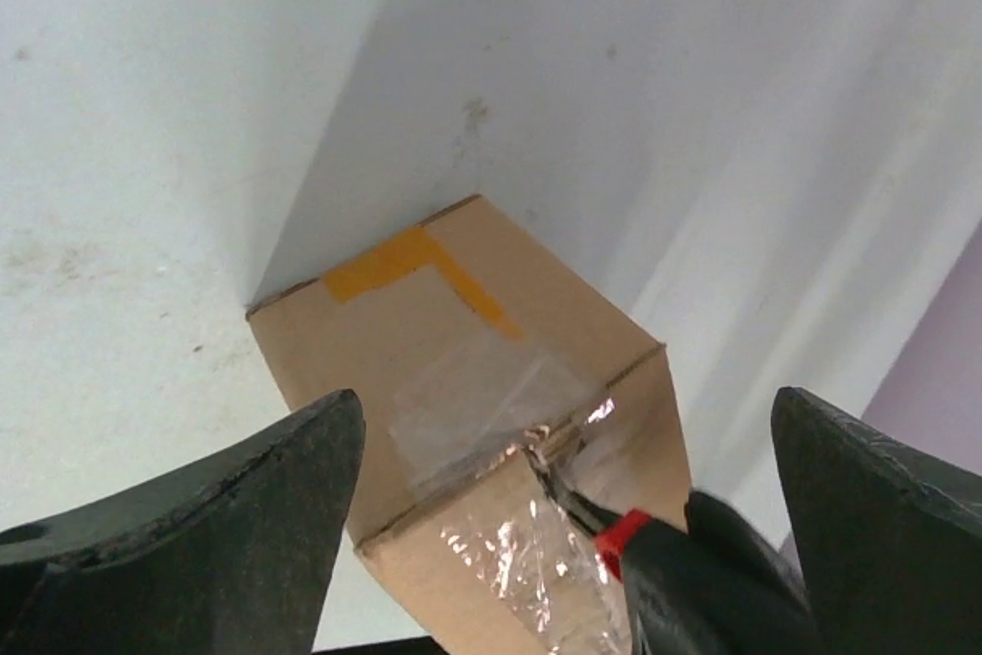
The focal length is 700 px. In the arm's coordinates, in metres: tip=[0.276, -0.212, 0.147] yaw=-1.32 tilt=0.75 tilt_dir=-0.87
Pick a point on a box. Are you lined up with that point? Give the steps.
Box: at (503, 371)
Spot straight below the gripper: (306, 200)
Error right in the image ≈ 0.013 m
Error up in the image ≈ -0.024 m
Image right, in the arm's axes = (cos(yaw), sin(yaw)) = (cos(-1.32), sin(-1.32)) = (0.248, -0.969)
Image up, in the arm's axes = (-sin(yaw), cos(yaw)) = (0.969, 0.248)
Move = error right × image right + error up × image up = 0.013 × (0.248, -0.969) + (-0.024) × (0.969, 0.248) = (-0.020, -0.019) m
Target = tip + move = (0.276, -0.212) + (-0.020, -0.019) = (0.256, -0.231) m
Length of the move = √((-0.020)² + (-0.019)²) = 0.028 m
Lined up (within 0.02 m)? 0.028 ≥ 0.02, so no
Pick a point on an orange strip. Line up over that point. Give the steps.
Orange strip: at (408, 250)
Spot straight below the gripper: (306, 200)
Error right in the image ≈ 0.027 m
Error up in the image ≈ -0.021 m
Image right, in the arm's axes = (cos(yaw), sin(yaw)) = (cos(-1.32), sin(-1.32)) = (0.248, -0.969)
Image up, in the arm's axes = (-sin(yaw), cos(yaw)) = (0.969, 0.248)
Move = error right × image right + error up × image up = 0.027 × (0.248, -0.969) + (-0.021) × (0.969, 0.248) = (-0.014, -0.031) m
Target = tip + move = (0.276, -0.212) + (-0.014, -0.031) = (0.262, -0.243) m
Length of the move = √((-0.014)² + (-0.031)²) = 0.034 m
Lined up before the move (within 0.02 m)? 0.034 ≥ 0.02, so no
